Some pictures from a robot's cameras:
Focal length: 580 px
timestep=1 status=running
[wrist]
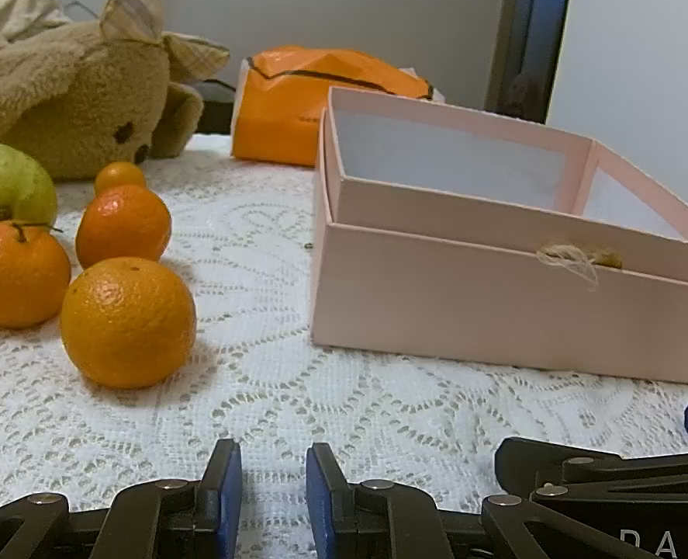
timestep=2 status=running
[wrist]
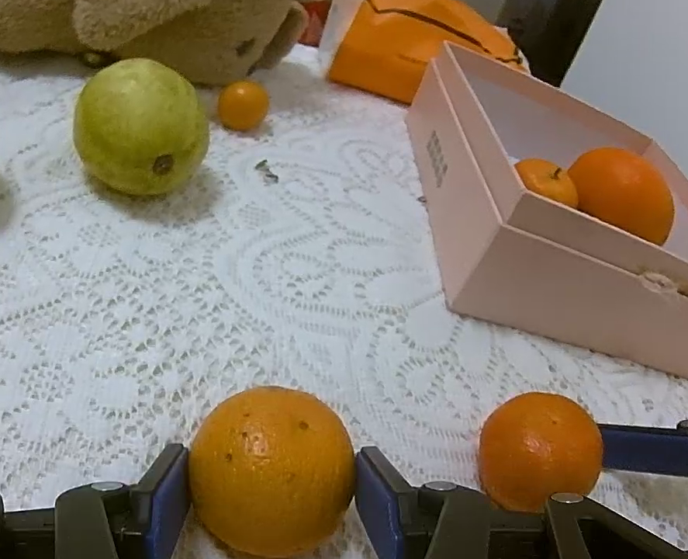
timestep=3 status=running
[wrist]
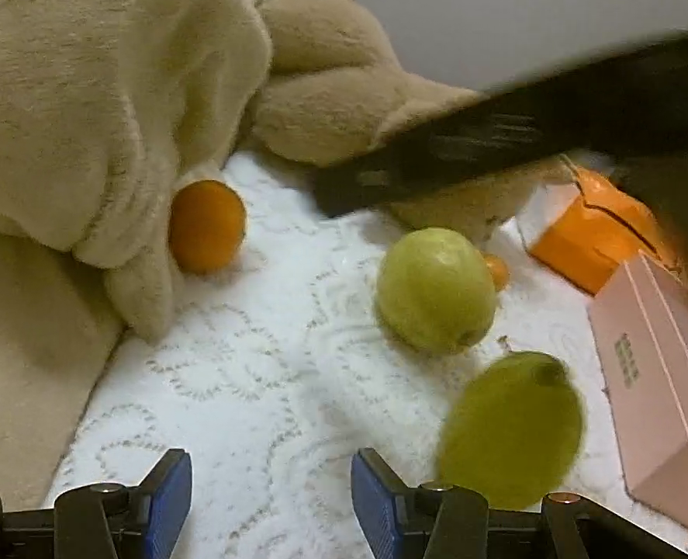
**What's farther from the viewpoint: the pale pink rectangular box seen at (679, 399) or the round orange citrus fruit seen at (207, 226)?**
pale pink rectangular box

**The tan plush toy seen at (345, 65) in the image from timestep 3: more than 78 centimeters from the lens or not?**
nope

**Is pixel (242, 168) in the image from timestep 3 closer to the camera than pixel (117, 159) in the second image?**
nope

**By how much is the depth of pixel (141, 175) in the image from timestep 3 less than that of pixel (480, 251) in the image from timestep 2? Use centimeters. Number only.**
6.4

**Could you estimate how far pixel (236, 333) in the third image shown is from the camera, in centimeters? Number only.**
24.4

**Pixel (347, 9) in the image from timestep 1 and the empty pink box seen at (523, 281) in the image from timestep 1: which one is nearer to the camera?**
empty pink box seen at (523, 281) in the image from timestep 1

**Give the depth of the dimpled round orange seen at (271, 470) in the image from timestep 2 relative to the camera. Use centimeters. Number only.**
12.5

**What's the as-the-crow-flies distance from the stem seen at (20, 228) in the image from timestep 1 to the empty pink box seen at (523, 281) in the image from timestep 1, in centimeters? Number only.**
18.9

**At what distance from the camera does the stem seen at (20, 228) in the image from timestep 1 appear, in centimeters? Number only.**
19.2

